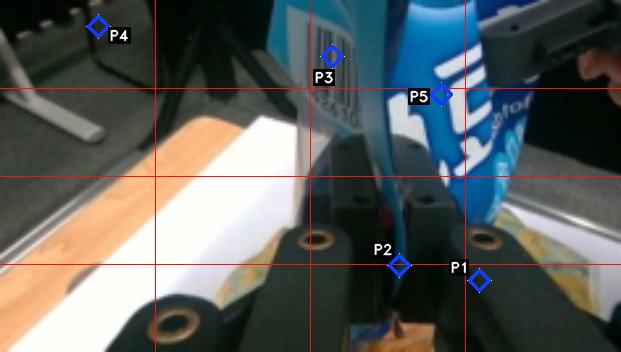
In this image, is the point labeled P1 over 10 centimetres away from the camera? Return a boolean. False
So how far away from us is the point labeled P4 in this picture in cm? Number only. 205
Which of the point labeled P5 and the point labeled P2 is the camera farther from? point labeled P5
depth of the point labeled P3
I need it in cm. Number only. 12
